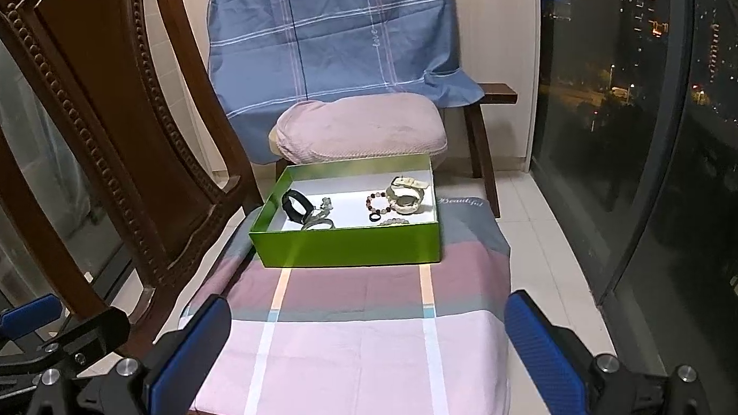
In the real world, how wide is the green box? 301 mm.
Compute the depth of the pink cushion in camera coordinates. 727 mm.
